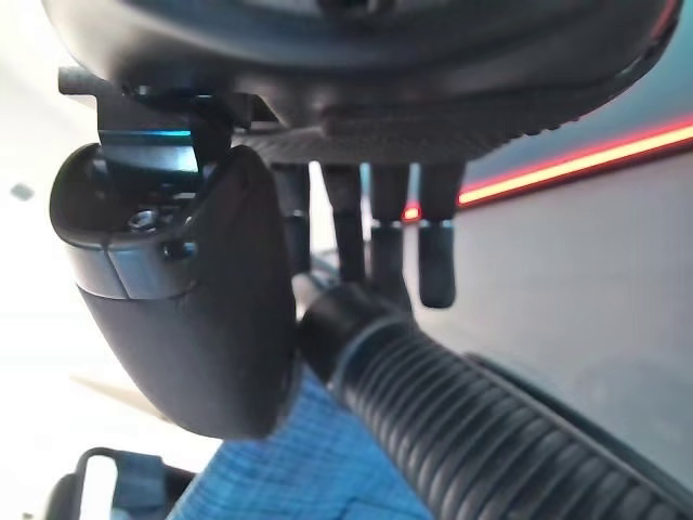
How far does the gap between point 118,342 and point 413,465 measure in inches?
2.48

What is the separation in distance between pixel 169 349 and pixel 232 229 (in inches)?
1.10

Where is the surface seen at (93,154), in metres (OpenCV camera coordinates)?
(-0.048, -0.022, 0.063)

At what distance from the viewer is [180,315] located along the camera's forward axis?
0.199 ft

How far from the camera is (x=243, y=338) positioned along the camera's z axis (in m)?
0.071

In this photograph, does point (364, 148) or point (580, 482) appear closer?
point (580, 482)

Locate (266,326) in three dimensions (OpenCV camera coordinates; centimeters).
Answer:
(-1.9, 1.3, 7.8)

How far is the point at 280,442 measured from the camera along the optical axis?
0.137 m

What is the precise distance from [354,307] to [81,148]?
0.067 meters

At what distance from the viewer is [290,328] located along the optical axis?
89 millimetres

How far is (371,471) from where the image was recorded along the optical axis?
0.493 feet

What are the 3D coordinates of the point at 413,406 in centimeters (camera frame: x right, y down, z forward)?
(1.4, 2.8, 6.7)

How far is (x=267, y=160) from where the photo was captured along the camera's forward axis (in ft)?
0.281

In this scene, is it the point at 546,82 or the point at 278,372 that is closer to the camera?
the point at 546,82

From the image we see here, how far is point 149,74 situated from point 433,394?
7.4cm

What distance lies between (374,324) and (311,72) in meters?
0.054

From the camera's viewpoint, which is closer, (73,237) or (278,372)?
(73,237)

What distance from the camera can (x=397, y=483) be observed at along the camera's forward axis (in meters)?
0.152

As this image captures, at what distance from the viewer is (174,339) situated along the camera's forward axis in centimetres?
6.4

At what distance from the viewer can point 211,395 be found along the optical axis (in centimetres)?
7.5
